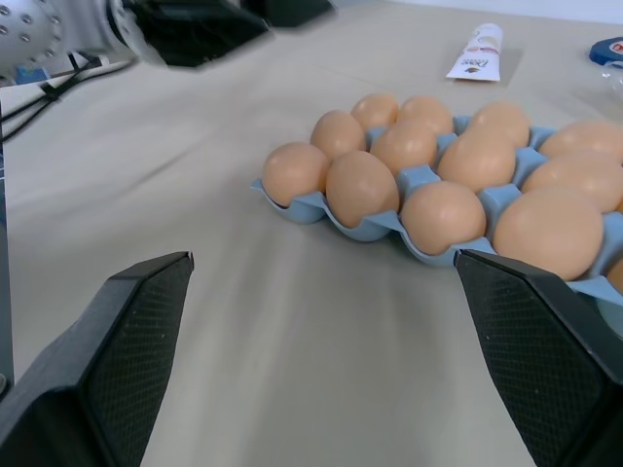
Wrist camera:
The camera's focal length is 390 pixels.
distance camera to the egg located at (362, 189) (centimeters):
22.1
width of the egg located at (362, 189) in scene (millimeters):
41
